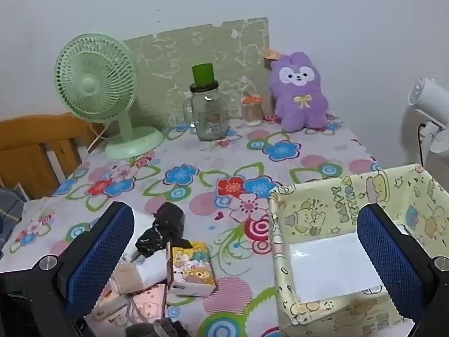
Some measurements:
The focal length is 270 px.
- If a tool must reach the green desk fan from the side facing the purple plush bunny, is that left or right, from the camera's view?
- right
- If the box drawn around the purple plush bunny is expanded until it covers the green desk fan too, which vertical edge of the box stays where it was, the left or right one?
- right
